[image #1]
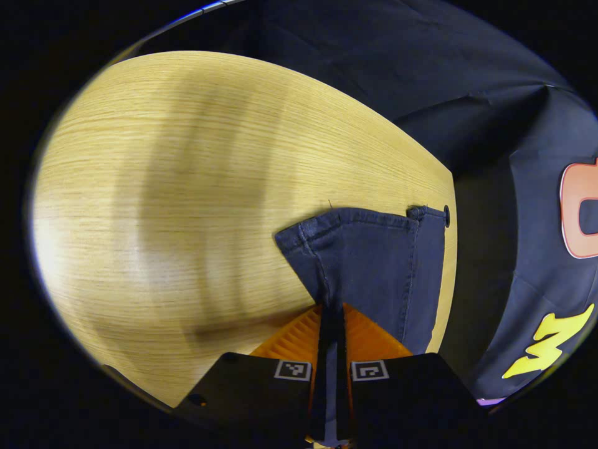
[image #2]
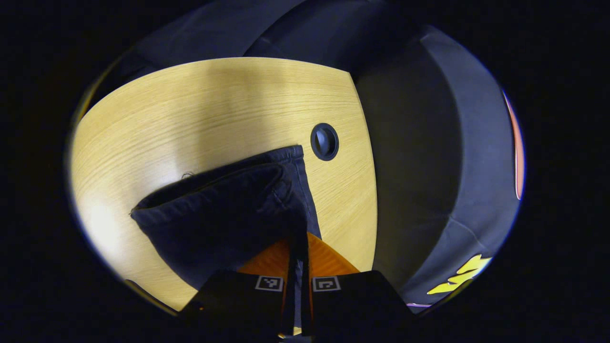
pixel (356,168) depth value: 29.9 cm.
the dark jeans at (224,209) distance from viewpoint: 13.3 cm.
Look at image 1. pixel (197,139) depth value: 10.7 cm.
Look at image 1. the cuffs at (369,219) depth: 18.4 cm.
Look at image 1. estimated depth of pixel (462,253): 45.2 cm.
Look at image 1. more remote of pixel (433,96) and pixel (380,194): Pixel (433,96).
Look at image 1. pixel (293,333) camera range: 9.8 cm.
